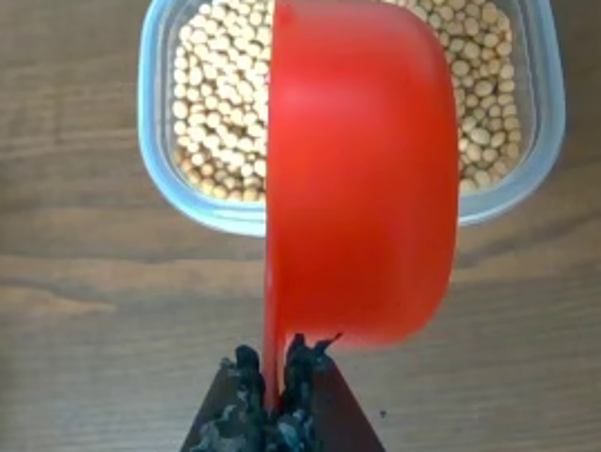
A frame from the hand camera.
Query: Seen from the camera, which is farther off, pixel (164,164) or pixel (16,242)?
Result: pixel (16,242)
Query: How far from the camera would you say pixel (512,72) is? Roughly is fine.
Result: ~11 inches
Query: Looking at this photo, what's the depth of pixel (595,305)? Roughly is fine.
Result: ~13 inches
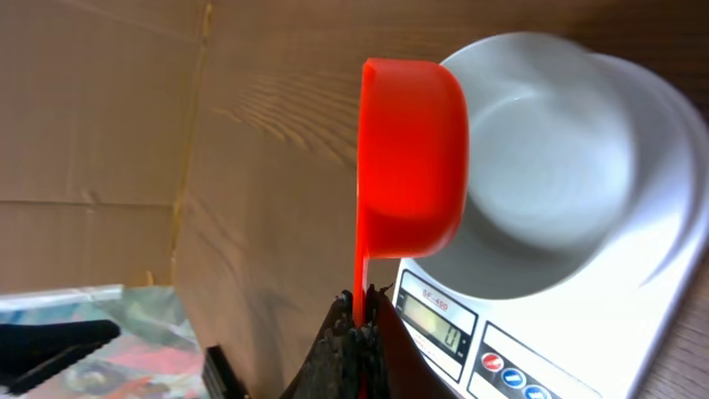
Query: Seen from the camera, which is farther off, pixel (183,318) or pixel (696,89)?
Result: pixel (183,318)
Query: How far from the camera would you say pixel (629,165) is? Roughly is fine.
Result: ~6 inches
Query: Looking at this photo, what's the depth of pixel (595,303)? Roughly is fine.
Result: ~7 inches
